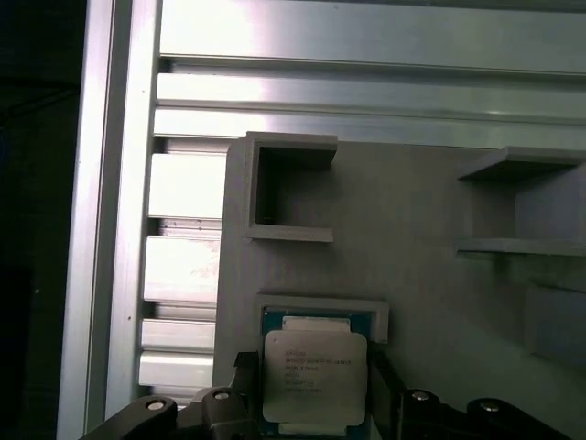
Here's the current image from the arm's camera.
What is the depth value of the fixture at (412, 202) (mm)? Roughly 168mm from the viewpoint.
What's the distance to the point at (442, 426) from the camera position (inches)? Looks like 3.9in.
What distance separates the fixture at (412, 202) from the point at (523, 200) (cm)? It comes to 4.8cm.
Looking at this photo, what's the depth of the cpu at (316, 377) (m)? About 0.147m from the camera.
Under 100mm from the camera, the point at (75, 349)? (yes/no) No
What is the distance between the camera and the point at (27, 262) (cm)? 101.7cm or so.
